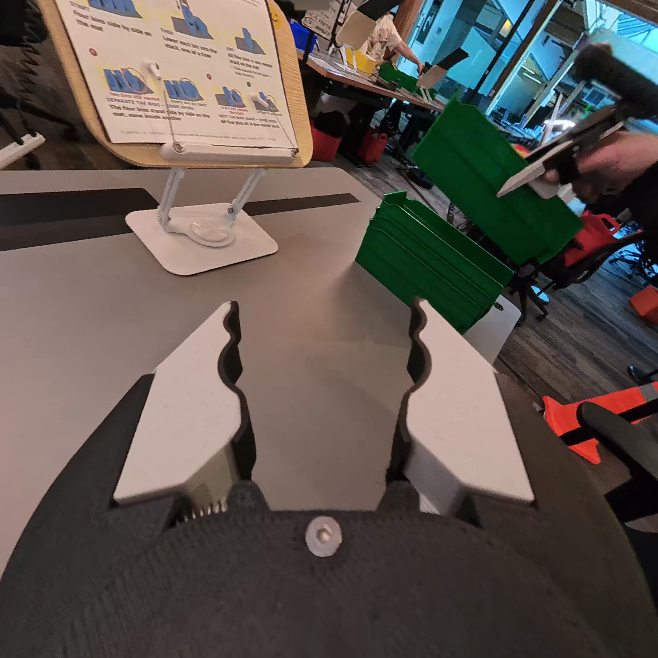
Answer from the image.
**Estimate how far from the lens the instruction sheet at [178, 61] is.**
The camera is 0.359 m from the instruction sheet at [178, 61].

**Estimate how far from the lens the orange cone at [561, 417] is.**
The camera is 1.669 m from the orange cone at [561, 417].

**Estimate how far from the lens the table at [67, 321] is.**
The camera is 0.350 m from the table at [67, 321].

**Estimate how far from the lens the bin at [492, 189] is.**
The camera is 0.472 m from the bin at [492, 189].

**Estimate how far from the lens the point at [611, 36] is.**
The camera is 4.952 m from the point at [611, 36].

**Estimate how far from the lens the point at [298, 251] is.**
The camera is 0.625 m from the point at [298, 251].

